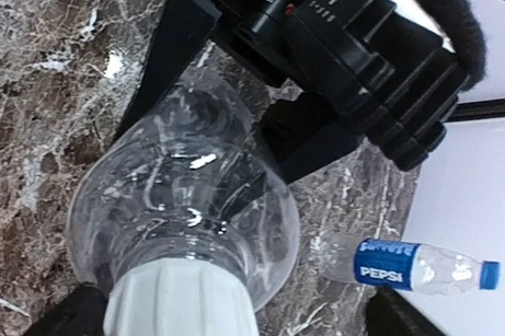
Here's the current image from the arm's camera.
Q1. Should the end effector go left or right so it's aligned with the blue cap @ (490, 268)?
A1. right

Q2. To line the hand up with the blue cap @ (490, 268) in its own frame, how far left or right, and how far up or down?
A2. right: 25.5cm, then down: 17.7cm

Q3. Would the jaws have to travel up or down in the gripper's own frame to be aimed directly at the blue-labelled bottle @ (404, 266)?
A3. down

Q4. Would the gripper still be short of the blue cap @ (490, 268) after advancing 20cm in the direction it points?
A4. no

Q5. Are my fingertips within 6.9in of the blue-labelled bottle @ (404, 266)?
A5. no

